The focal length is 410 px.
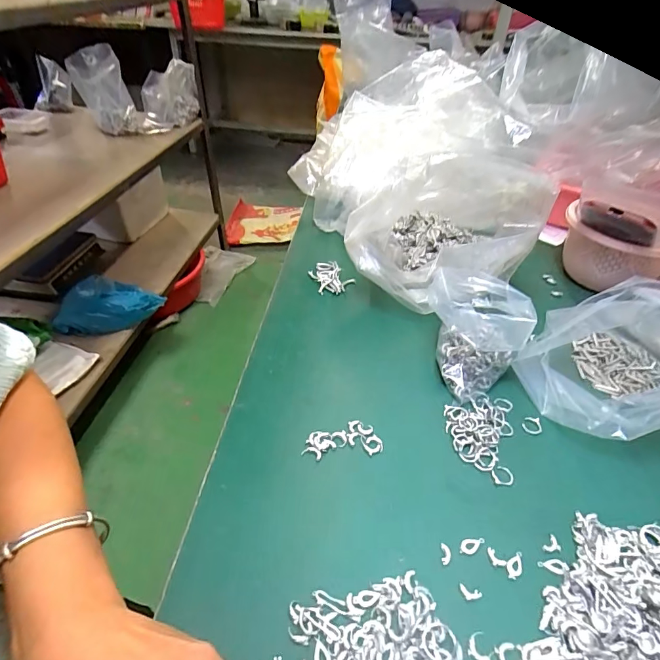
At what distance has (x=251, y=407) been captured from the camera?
0.386 m

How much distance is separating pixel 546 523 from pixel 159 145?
4.479 feet

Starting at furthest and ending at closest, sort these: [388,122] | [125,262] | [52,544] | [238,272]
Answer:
[238,272]
[125,262]
[388,122]
[52,544]

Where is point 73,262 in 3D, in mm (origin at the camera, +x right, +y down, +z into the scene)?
(-816, -216, 1309)

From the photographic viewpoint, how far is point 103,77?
1335 millimetres

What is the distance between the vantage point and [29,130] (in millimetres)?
1387

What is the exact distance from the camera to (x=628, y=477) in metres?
0.352

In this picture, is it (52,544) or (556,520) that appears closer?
(52,544)

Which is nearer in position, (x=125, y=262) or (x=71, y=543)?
(x=71, y=543)

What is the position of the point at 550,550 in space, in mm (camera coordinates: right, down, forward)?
(161, 161, 302)

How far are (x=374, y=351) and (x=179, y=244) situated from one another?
138.5 cm

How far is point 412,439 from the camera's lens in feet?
1.215

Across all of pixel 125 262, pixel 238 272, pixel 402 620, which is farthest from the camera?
pixel 238 272

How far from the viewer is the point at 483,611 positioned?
270mm

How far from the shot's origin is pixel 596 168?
624 millimetres

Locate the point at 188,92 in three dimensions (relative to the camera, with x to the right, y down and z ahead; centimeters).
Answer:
(-50.4, -84.8, 146.9)

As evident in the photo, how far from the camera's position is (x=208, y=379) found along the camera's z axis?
1.387 m

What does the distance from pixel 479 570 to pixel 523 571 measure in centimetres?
3.2

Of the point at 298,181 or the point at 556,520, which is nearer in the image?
the point at 556,520

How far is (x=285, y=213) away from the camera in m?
2.058

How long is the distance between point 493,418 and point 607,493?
0.335 feet

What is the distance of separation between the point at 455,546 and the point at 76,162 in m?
1.514

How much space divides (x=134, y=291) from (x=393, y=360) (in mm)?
1007
